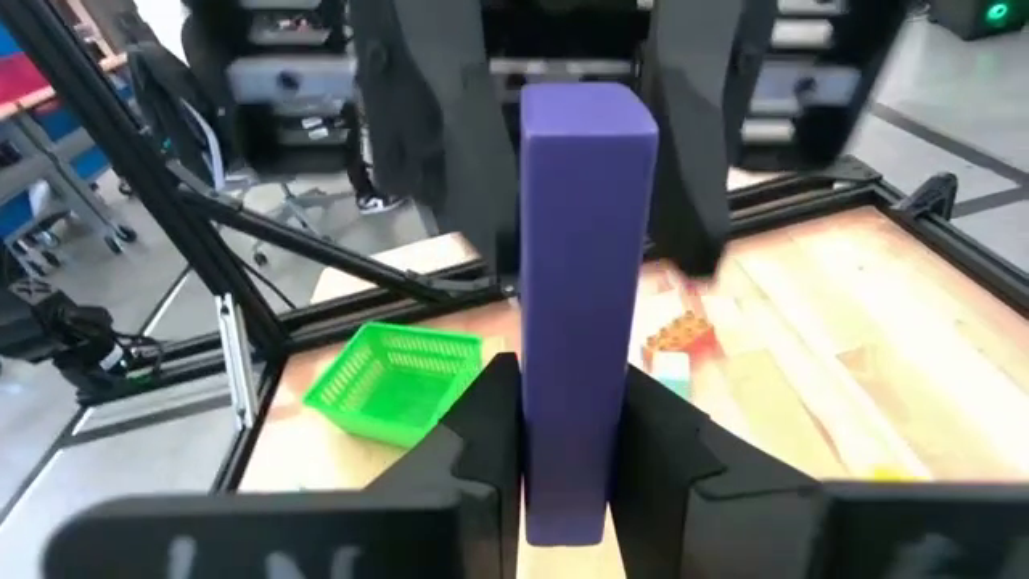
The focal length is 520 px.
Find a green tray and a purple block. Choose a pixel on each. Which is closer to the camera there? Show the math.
Green tray: pixel (402, 372), depth ≈ 55.3 cm
Purple block: pixel (587, 121), depth ≈ 6.2 cm
Depths: 6.2 < 55.3
Closer: purple block
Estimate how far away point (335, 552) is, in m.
0.035
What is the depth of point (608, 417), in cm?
8.0
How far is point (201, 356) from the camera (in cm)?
66.3
